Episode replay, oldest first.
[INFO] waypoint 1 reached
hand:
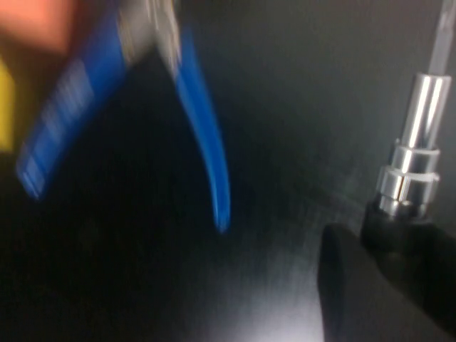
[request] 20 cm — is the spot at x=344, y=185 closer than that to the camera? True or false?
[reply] false
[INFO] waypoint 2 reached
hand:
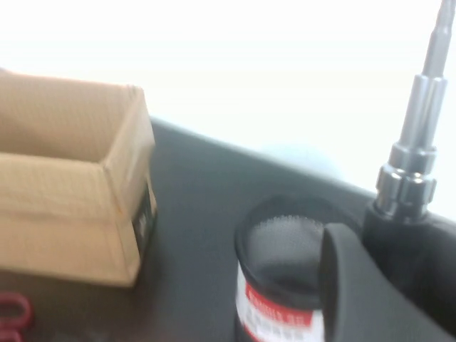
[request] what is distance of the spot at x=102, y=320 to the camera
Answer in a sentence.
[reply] The camera sees the spot at x=102, y=320 at a depth of 34.7 cm.
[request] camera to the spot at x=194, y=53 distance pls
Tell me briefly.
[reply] The depth at the spot at x=194, y=53 is 48.0 cm.
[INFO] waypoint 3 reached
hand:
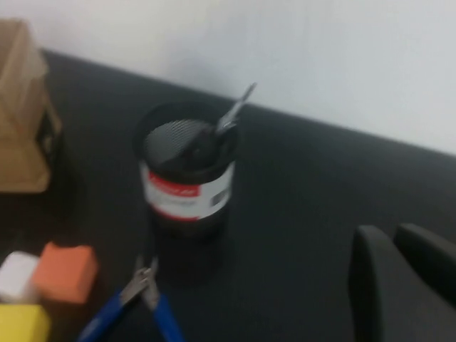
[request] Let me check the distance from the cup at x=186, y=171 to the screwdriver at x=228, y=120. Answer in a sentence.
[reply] The estimated distance from the screwdriver at x=228, y=120 to the cup at x=186, y=171 is 5.6 cm.
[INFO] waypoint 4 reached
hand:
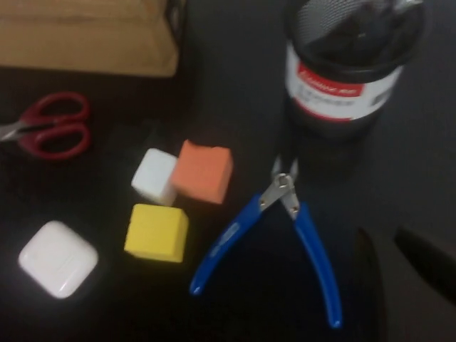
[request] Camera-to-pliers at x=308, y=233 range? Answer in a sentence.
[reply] From the viewpoint of this photo, the pliers at x=308, y=233 are 31.7 cm away.
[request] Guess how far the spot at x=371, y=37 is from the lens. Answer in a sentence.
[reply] From the viewpoint of this photo, the spot at x=371, y=37 is 28.8 cm away.
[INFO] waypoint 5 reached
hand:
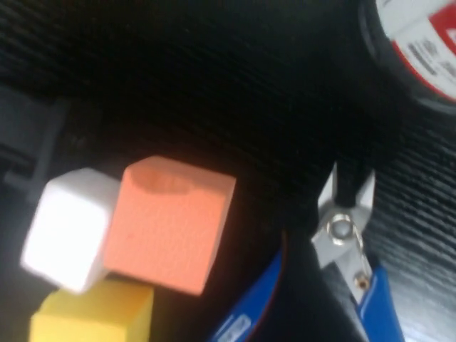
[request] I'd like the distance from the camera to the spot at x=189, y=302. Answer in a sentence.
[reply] The distance from the camera to the spot at x=189, y=302 is 17.5 cm.
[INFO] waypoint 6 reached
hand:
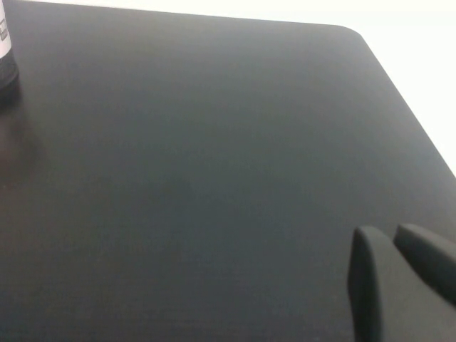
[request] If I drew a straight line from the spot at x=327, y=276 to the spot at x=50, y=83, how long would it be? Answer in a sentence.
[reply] distance from the spot at x=327, y=276 to the spot at x=50, y=83 is roughly 29.1 cm
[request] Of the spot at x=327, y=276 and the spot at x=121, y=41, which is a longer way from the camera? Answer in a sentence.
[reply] Depth comparison of the spot at x=327, y=276 and the spot at x=121, y=41: the farther is the spot at x=121, y=41.
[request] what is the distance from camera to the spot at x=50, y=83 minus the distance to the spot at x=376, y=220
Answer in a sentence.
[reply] Along the optical axis, the spot at x=50, y=83 is offset behind the spot at x=376, y=220 by 7.5 cm.
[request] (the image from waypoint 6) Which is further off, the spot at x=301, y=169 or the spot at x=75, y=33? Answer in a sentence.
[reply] In terms of distance to the camera, between the spot at x=301, y=169 and the spot at x=75, y=33 the larger belongs to the spot at x=75, y=33.
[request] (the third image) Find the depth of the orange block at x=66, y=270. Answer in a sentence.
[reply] The camera is separated from the orange block at x=66, y=270 by 33.9 cm.
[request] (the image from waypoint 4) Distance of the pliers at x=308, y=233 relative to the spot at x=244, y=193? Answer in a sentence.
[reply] distance from the spot at x=244, y=193 to the pliers at x=308, y=233 is roughly 6.0 cm
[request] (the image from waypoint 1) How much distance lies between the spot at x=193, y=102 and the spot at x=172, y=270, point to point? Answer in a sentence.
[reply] The 3D distance between the spot at x=193, y=102 and the spot at x=172, y=270 comes to 9.3 cm.
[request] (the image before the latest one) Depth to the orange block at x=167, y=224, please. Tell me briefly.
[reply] The depth of the orange block at x=167, y=224 is 13.6 cm.
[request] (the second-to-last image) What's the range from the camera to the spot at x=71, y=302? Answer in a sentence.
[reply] The spot at x=71, y=302 appears at a camera distance of 15.6 cm.
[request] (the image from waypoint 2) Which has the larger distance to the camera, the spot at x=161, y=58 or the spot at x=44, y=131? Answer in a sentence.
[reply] Between the spot at x=161, y=58 and the spot at x=44, y=131, the greater distance from the camera belongs to the spot at x=161, y=58.
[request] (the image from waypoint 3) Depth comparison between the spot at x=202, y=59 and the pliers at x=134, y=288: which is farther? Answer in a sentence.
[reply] Of the pair the spot at x=202, y=59 and the pliers at x=134, y=288, the one farther out is the spot at x=202, y=59.
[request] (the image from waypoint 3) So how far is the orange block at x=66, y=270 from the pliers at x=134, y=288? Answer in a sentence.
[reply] The pliers at x=134, y=288 lie at a distance from the orange block at x=66, y=270 of about 5.7 cm.
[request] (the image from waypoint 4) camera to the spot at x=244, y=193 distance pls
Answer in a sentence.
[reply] The spot at x=244, y=193 has a depth from the camera of 34.2 cm.
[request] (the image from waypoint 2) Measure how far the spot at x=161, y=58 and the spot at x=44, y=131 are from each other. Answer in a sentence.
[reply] The distance separating the spot at x=161, y=58 and the spot at x=44, y=131 is roughly 16.9 cm.
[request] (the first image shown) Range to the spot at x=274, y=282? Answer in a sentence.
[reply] The distance between the lens and the spot at x=274, y=282 is 24.3 cm.
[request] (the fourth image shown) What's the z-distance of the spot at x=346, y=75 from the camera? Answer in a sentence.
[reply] Looking through the camera, the spot at x=346, y=75 is about 27.0 cm away.
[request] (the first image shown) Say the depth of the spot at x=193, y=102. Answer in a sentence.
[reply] The distance between the lens and the spot at x=193, y=102 is 23.4 cm.
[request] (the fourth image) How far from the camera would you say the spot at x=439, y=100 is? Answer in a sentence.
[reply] The distance between the lens and the spot at x=439, y=100 is 35.7 cm.
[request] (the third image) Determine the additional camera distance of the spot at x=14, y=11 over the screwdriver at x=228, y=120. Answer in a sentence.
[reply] The camera's distance to the spot at x=14, y=11 is greater than its distance to the screwdriver at x=228, y=120 by 20.7 cm.
